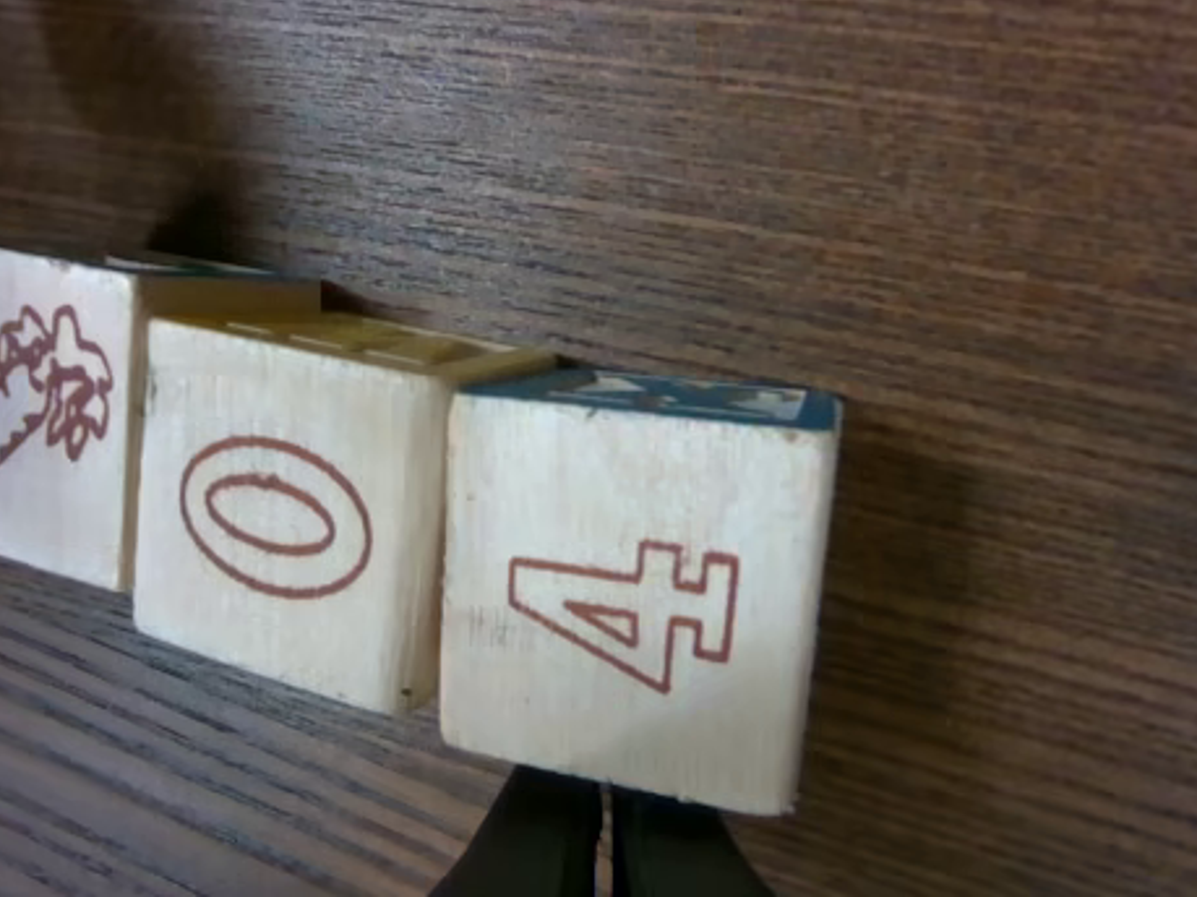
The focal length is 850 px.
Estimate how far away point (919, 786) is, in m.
0.090
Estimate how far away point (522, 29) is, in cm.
9.0
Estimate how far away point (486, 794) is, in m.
0.106
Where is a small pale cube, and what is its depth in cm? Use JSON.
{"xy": [19, 324], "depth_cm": 7.7}
